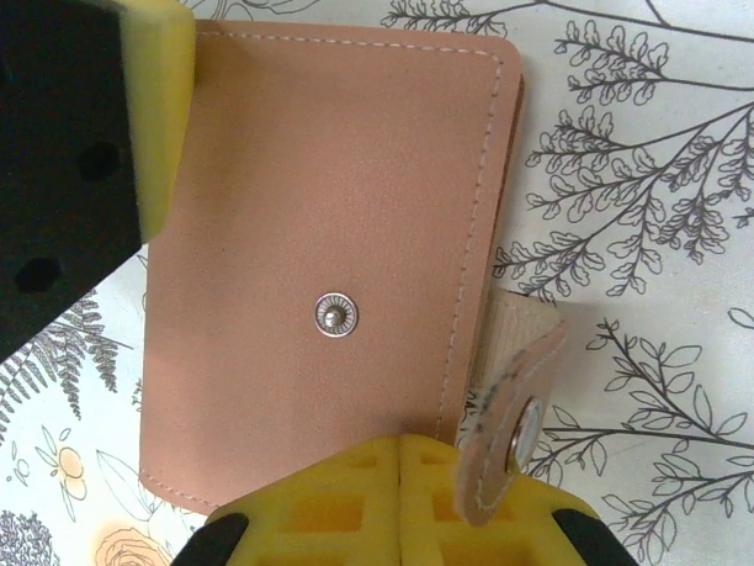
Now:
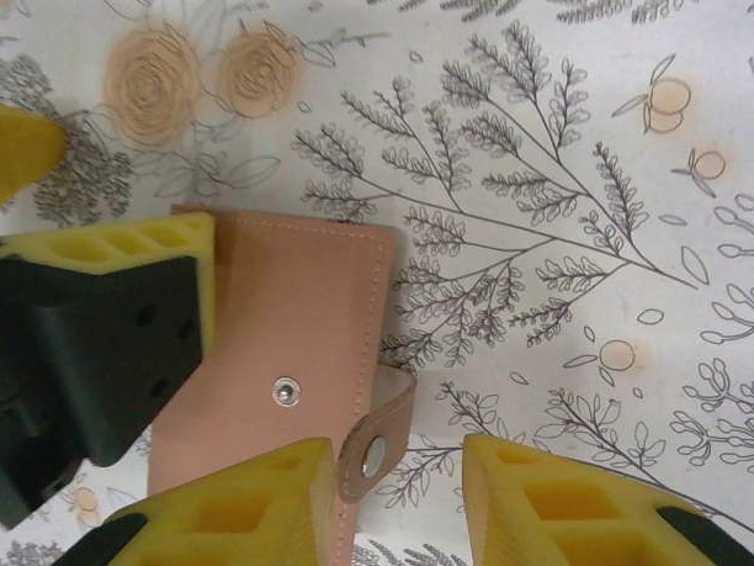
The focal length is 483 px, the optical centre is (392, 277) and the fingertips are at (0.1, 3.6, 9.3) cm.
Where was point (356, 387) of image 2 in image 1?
[451, 316]
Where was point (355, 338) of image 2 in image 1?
[451, 229]
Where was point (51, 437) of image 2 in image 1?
out of view
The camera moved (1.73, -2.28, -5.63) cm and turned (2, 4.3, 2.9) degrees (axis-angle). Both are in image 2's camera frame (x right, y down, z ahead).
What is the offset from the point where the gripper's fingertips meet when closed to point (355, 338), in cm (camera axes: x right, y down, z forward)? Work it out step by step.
In image 1: (451, 229)
Lens distortion: small
With the camera's turn undone = (451, 229) rotated by (-2, -4.3, -2.9) degrees = (412, 244)
Disparity in y = 244 − 338 = -94 px
Pixels from centre = 244 − 277 = -33 px
Depth = (focal length × move down − pixels from centre × move ahead) ÷ disparity = (483 × (-2.28) − (-33) × (-5.63)) ÷ (-94) = (-1101.24 − 185.79) ÷ (-94) = -1287.03 ÷ (-94) = 13.7 cm
Right of the camera = (x − centre x) × depth ÷ focal length = (355 − 392) × 13.7 ÷ 483 = -1.0 cm
Down from the camera = (y − centre y) × depth ÷ focal length = (338 − 277) × 13.7 ÷ 483 = 1.7 cm
From the fingertips = (right, down, depth) − fingertips = (-1.0, 1.7, 13.7) − (0.1, 3.6, 9.3) = (-1.1, -1.9, 4.4) cm
Would the fingertips close on that exact spot? no
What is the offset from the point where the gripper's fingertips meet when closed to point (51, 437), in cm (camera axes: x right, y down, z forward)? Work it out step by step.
In image 1: out of view, so can't triangulate
Estimated depth ≈ 11.1 cm
Right of the camera ≈ -8.0 cm
Down from the camera ≈ 3.7 cm
From the fingertips = (right, down, depth) − fingertips = (-8.0, 3.7, 11.1) − (0.1, 3.6, 9.3) = (-8.1, 0.1, 1.8) cm
Would the fingertips close on that exact spot? no
